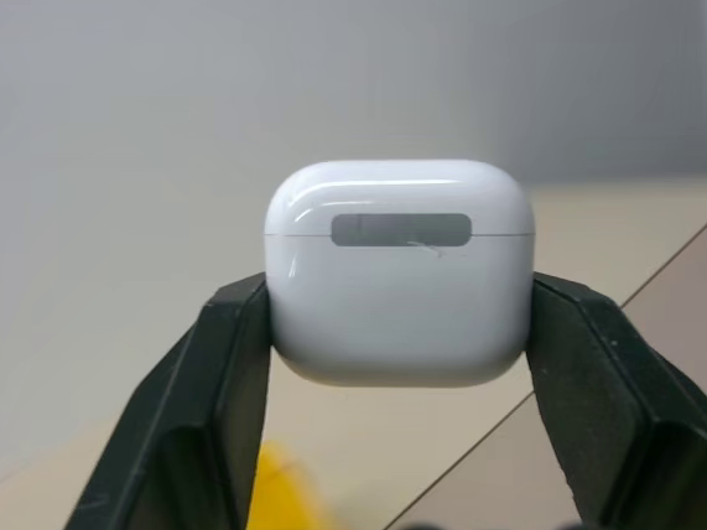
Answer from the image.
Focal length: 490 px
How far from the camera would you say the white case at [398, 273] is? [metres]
0.084m
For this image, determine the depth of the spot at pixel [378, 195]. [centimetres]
8.5cm
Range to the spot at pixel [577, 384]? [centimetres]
7.4cm
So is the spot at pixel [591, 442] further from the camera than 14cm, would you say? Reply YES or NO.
NO
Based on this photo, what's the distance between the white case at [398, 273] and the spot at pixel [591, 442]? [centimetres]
3.9cm
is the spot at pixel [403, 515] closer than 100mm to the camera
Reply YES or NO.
NO
